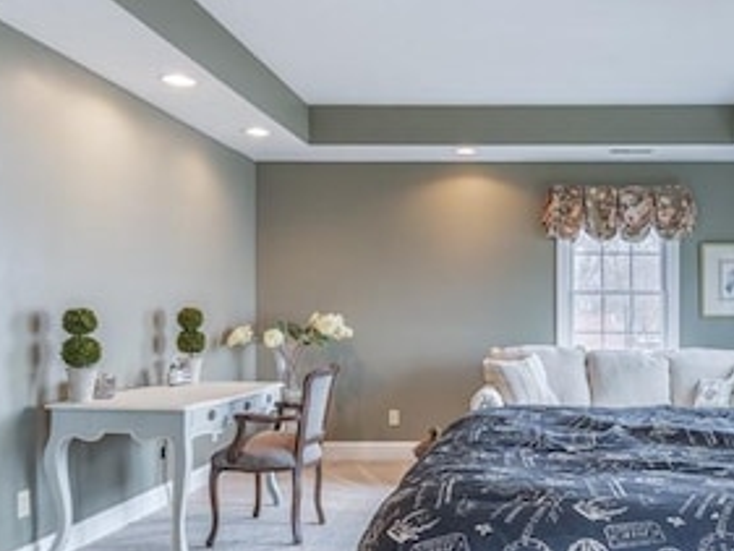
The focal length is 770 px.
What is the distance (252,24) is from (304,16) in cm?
33

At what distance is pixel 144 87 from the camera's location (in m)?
4.61

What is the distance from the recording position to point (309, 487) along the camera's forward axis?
17.8 ft

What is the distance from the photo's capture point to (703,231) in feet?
20.0

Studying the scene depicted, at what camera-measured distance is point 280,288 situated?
257 inches

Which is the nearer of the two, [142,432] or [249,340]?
[142,432]

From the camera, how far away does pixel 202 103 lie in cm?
488

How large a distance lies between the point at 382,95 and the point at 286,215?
144cm

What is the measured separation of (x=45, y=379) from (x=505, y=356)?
303 cm

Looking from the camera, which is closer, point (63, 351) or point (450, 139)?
point (63, 351)

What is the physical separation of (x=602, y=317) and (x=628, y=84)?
1.96 metres

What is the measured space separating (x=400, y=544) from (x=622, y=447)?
3.26ft

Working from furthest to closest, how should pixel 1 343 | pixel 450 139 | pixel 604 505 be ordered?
pixel 450 139, pixel 1 343, pixel 604 505

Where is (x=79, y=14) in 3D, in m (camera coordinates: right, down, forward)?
(-1.18, -1.08, 3.54)

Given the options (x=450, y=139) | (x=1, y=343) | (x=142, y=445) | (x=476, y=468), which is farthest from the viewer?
(x=450, y=139)

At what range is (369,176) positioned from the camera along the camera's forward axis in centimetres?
649

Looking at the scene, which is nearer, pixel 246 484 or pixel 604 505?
pixel 604 505

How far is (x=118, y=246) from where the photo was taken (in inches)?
178

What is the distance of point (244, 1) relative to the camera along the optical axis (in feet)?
13.4

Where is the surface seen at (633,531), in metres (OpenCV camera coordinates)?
(0.47, 0.45, 1.28)

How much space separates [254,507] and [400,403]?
199 centimetres

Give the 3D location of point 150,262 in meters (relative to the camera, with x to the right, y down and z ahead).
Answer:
(-1.28, -0.06, 4.88)

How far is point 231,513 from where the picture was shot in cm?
467
